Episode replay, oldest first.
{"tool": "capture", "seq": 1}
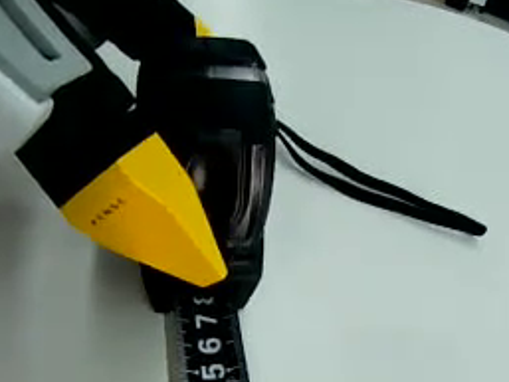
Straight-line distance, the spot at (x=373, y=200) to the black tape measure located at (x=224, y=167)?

113 mm

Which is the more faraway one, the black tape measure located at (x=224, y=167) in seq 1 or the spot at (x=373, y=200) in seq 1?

the spot at (x=373, y=200) in seq 1

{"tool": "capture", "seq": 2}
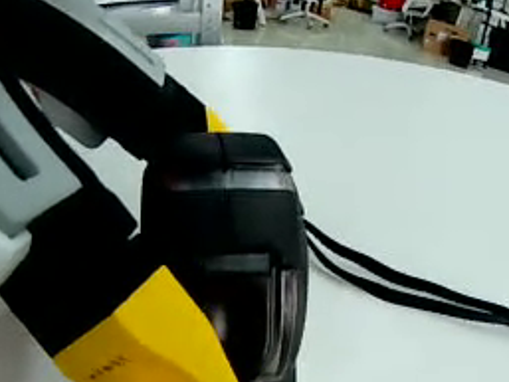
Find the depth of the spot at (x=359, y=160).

292 mm

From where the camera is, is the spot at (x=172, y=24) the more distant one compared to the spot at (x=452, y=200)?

yep

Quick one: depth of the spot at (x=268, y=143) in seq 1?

126 mm

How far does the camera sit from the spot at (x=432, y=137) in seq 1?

273 mm

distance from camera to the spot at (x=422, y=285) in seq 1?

178 mm

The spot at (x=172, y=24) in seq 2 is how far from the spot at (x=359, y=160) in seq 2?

787 mm

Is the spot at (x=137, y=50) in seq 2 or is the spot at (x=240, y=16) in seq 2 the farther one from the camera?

the spot at (x=240, y=16) in seq 2

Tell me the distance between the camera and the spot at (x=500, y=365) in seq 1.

152 mm

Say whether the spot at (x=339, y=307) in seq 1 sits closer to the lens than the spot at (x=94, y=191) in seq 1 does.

nope

